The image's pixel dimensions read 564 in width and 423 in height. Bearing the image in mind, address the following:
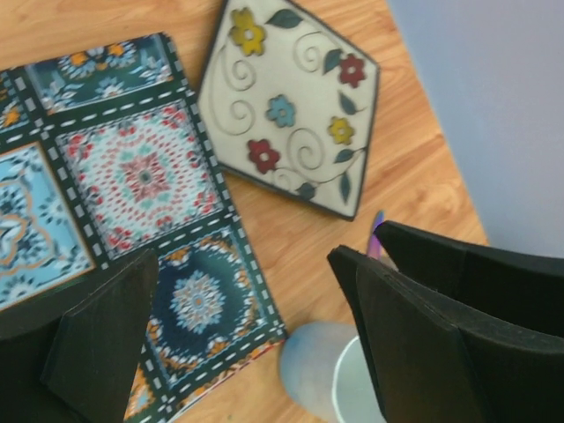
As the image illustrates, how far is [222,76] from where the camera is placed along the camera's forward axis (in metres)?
0.360

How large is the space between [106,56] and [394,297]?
0.953ft

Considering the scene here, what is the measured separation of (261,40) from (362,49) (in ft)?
0.532

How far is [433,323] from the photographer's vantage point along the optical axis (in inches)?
3.38

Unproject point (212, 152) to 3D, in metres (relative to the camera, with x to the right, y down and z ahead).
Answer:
(-0.060, -0.051, 0.326)

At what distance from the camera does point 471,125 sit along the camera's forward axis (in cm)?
58.7

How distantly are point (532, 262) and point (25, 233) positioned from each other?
30.8cm

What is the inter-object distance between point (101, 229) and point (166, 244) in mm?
54

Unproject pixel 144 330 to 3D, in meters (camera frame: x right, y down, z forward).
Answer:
(-0.049, 0.042, 0.131)

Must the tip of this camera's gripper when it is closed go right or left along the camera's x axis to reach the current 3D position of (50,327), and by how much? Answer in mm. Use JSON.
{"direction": "left", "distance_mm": 36}

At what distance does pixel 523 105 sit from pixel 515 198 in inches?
5.64

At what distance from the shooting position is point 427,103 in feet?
1.824

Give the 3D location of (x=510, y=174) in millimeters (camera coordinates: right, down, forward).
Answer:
(337, -55, 581)

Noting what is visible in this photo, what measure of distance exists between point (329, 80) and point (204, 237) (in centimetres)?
23.8

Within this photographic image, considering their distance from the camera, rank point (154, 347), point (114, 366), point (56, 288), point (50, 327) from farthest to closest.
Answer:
point (154, 347), point (56, 288), point (114, 366), point (50, 327)

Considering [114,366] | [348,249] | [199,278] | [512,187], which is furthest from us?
[512,187]

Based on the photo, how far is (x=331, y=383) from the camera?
30.5cm

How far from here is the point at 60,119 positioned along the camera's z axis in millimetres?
280

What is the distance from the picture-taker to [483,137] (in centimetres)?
58.2

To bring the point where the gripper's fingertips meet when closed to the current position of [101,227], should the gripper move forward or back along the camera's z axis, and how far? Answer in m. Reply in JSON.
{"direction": "forward", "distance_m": 0.143}

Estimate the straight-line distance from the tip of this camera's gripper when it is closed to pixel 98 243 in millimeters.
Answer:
194

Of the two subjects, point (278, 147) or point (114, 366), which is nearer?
point (114, 366)

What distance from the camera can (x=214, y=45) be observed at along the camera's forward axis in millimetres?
354

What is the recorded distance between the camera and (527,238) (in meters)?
0.611

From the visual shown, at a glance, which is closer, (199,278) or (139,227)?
(139,227)

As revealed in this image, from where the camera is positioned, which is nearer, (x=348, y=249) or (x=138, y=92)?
(x=348, y=249)

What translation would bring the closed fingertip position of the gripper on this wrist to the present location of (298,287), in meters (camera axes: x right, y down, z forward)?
(0.027, 0.058, 0.244)
